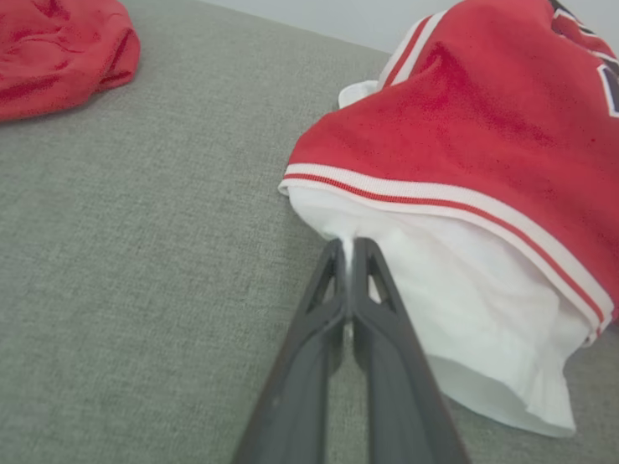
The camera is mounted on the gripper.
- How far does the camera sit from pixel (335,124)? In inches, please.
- 8.0 inches
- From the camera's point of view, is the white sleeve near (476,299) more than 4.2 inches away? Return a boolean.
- true
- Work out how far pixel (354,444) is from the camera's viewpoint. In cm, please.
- 13.7 centimeters
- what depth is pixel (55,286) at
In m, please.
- 0.157 meters
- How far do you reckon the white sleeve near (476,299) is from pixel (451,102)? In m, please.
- 0.096 meters
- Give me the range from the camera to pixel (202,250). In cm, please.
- 17.8 centimeters
